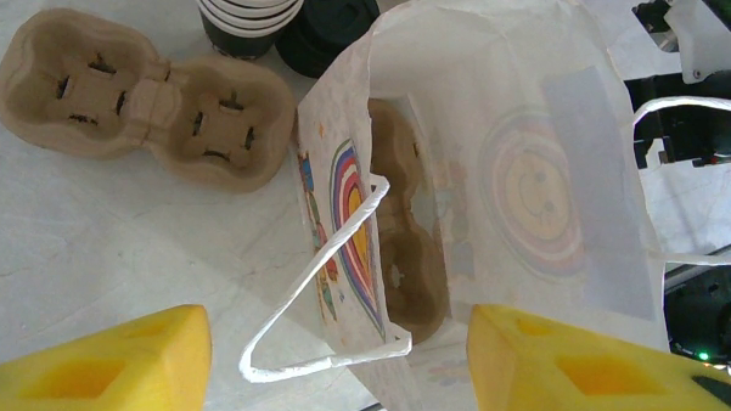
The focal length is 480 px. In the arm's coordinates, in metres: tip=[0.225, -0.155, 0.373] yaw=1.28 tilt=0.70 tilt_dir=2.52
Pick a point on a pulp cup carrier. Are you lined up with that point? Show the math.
Pulp cup carrier: pixel (403, 220)
Going straight down, the gripper lands at: (229, 266)
Gap right in the image ≈ 0.147 m
Gap up in the image ≈ 0.040 m
Image right, in the arm's axes = (cos(yaw), sin(yaw)) = (cos(1.28), sin(1.28)) = (0.287, 0.958)
Image up, in the arm's axes = (-sin(yaw), cos(yaw)) = (-0.958, 0.287)
Move = gap right × image right + gap up × image up = 0.147 × (0.287, 0.958) + 0.040 × (-0.958, 0.287) = (0.004, 0.152) m
New position = tip + move = (0.225, -0.155) + (0.004, 0.152) = (0.229, -0.003) m
Length of the move = √(0.004² + 0.152²) = 0.152 m
Lined up (within 0.02 m)? 0.152 ≥ 0.02, so no
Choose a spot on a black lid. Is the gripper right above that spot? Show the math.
Black lid: pixel (332, 13)
Going straight down, the gripper lands at: (229, 266)
Gap right in the image ≈ 0.075 m
Gap up in the image ≈ 0.216 m
Image right, in the arm's axes = (cos(yaw), sin(yaw)) = (cos(1.28), sin(1.28)) = (0.287, 0.958)
Image up, in the arm's axes = (-sin(yaw), cos(yaw)) = (-0.958, 0.287)
Move = gap right × image right + gap up × image up = 0.075 × (0.287, 0.958) + 0.216 × (-0.958, 0.287) = (-0.185, 0.134) m
New position = tip + move = (0.225, -0.155) + (-0.185, 0.134) = (0.040, -0.021) m
Length of the move = √((-0.185)² + 0.134²) = 0.228 m
Lined up (within 0.02 m)? 0.228 ≥ 0.02, so no
